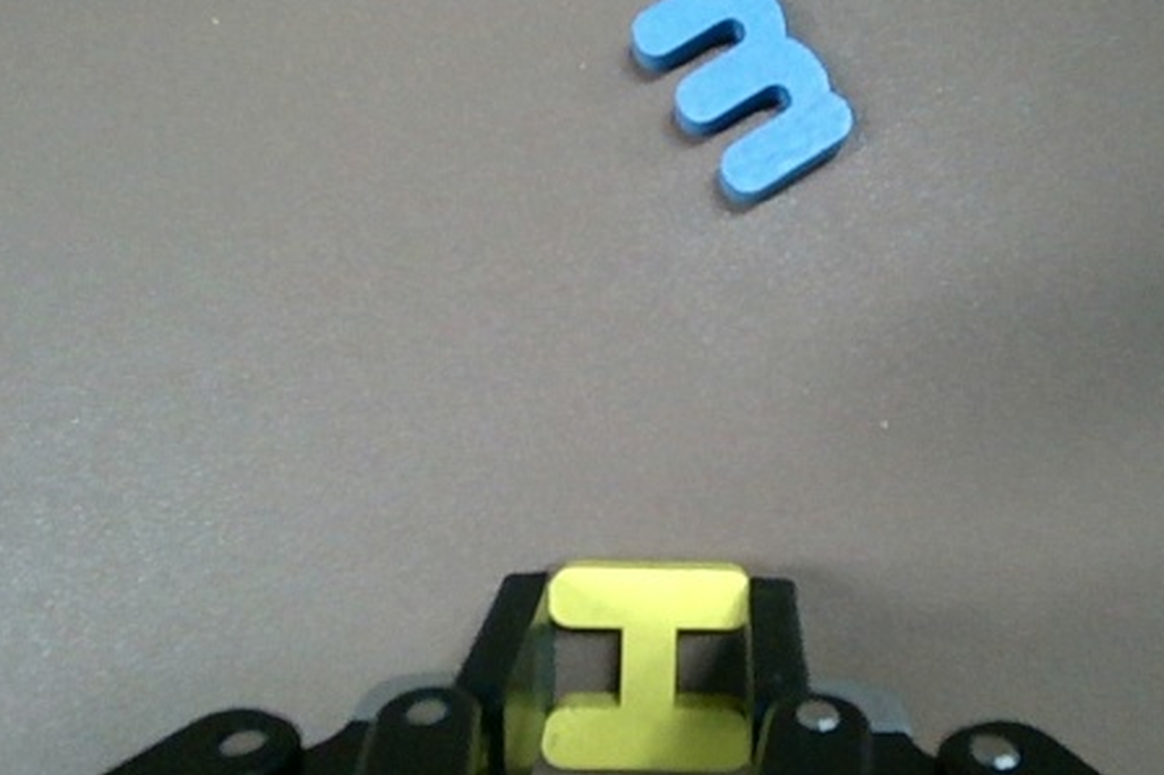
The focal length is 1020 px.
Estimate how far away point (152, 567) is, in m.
0.16
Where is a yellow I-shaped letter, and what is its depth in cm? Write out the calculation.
Location: (645, 729)
Opposite edges: (647, 564), (647, 768)
Size in the image = 768 - 564 = 204 px
True size ≈ 2.9 cm
Distance from the camera = focal length · true size / size in the image = 1020 · 2.9 / 204 = 14.5 cm
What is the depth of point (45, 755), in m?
0.15
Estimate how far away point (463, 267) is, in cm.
16.9
